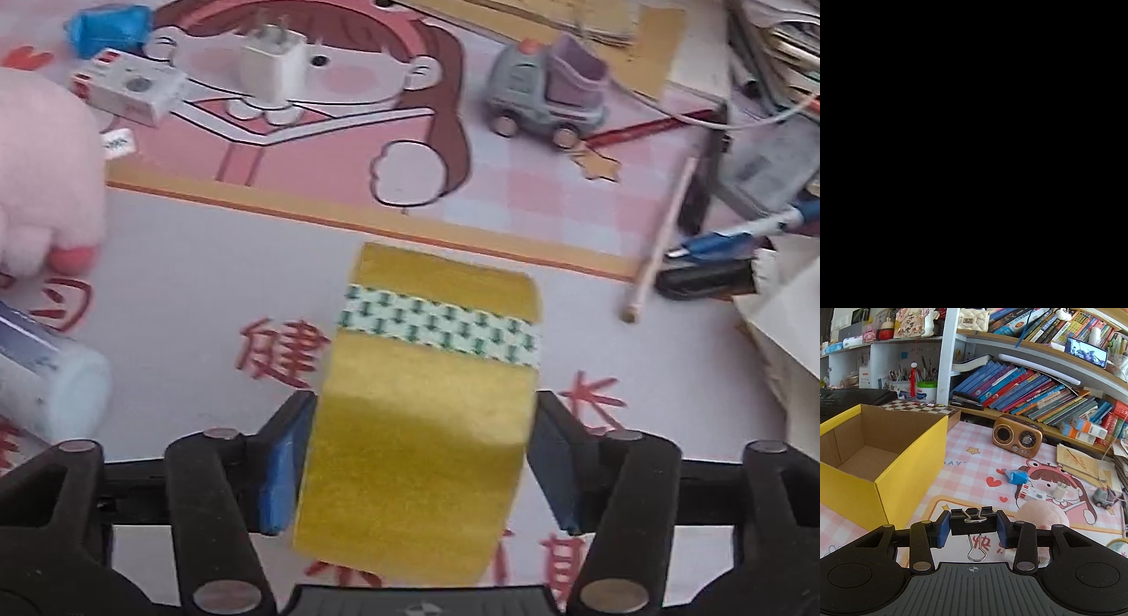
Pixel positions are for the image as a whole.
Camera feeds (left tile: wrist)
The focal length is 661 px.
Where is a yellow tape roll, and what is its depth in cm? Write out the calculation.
Pixel: (423, 412)
Endpoints: (319, 398), (526, 443)
Span in the image = sqrt((526 - 319)^2 + (443 - 398)^2) = 212 px
Physical span: about 3.8 cm
Distance from the camera = focal length * physical span / span in the image = 661 * 3.8 / 212 = 11.8 cm
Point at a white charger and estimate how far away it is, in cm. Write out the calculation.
Pixel: (273, 65)
Endpoints: (264, 107), (283, 28)
Span in the image = sqrt((283 - 264)^2 + (107 - 28)^2) = 81 px
Physical span: about 4.0 cm
Distance from the camera = focal length * physical span / span in the image = 661 * 4.0 / 81 = 32.6 cm
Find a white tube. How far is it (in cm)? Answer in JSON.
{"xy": [13, 359], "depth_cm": 16.5}
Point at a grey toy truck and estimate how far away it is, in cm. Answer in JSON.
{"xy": [545, 86], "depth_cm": 30.2}
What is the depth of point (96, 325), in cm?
21.5
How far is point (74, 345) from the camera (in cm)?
17.6
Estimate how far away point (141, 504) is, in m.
0.08
